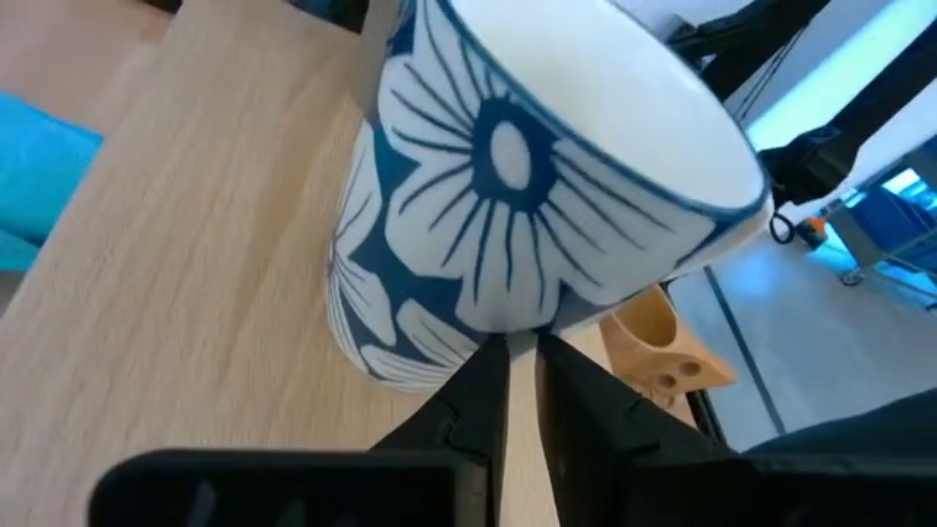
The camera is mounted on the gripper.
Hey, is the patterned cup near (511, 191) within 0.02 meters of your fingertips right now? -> no
